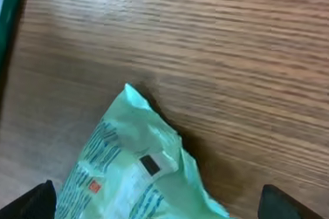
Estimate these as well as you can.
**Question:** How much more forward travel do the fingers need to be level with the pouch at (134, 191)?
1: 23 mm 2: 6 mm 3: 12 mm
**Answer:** 1

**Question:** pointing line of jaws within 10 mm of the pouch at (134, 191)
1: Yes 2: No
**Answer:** 2

